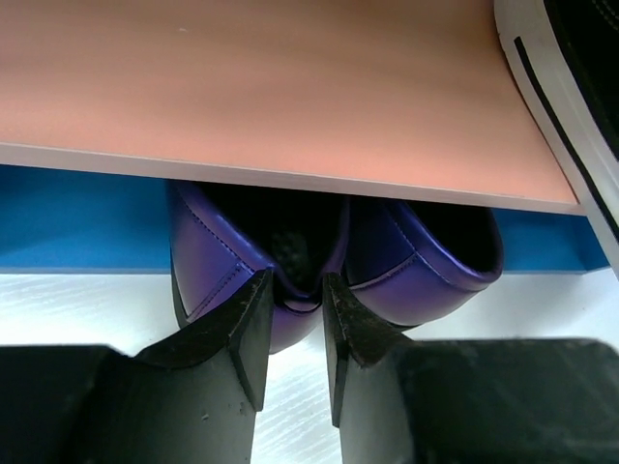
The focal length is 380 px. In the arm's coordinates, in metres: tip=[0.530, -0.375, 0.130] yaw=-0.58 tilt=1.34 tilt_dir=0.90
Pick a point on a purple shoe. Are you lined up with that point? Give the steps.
Purple shoe: at (233, 231)
Spot straight below the gripper: (297, 278)
Error right in the picture ≈ -0.028 m
Error up in the picture ≈ 0.010 m
Picture right, in the arm's axes = (cos(yaw), sin(yaw)) = (cos(-0.58), sin(-0.58)) = (0.836, -0.548)
Picture up, in the arm's axes = (-sin(yaw), cos(yaw)) = (0.548, 0.836)
Move = error right · picture right + error up · picture up = -0.028 · (0.836, -0.548) + 0.010 · (0.548, 0.836) = (-0.018, 0.024) m
Goal = tip + move = (0.530, -0.375) + (-0.018, 0.024) = (0.512, -0.351) m
Length of the move = √((-0.018)² + 0.024²) = 0.030 m
Lined up (within 0.02 m)? 0.030 ≥ 0.02, so no
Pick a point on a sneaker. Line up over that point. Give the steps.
Sneaker: at (559, 43)
Spot straight below the gripper: (297, 278)
Error right in the picture ≈ 0.103 m
Error up in the picture ≈ 0.105 m
Picture right, in the arm's axes = (cos(yaw), sin(yaw)) = (cos(-0.58), sin(-0.58)) = (0.836, -0.548)
Picture up, in the arm's axes = (-sin(yaw), cos(yaw)) = (0.548, 0.836)
Move = error right · picture right + error up · picture up = 0.103 · (0.836, -0.548) + 0.105 · (0.548, 0.836) = (0.144, 0.031) m
Goal = tip + move = (0.530, -0.375) + (0.144, 0.031) = (0.674, -0.344) m
Length of the move = √(0.144² + 0.031²) = 0.147 m
Lined up before moving (within 0.02 m)? 0.147 ≥ 0.02, so no
